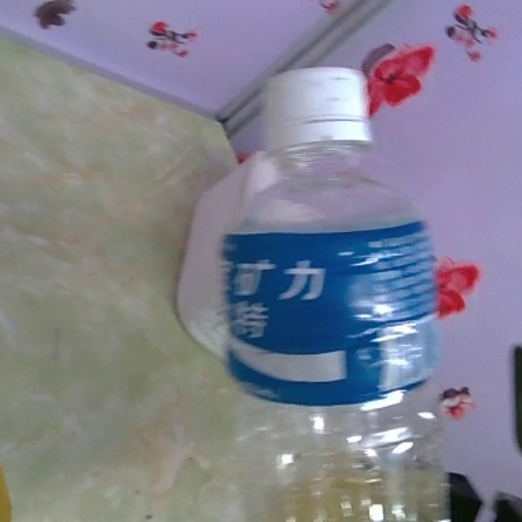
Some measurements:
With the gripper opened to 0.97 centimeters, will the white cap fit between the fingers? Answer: no
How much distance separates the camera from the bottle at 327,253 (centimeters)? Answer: 13.7
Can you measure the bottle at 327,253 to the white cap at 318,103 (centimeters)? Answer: 4.4
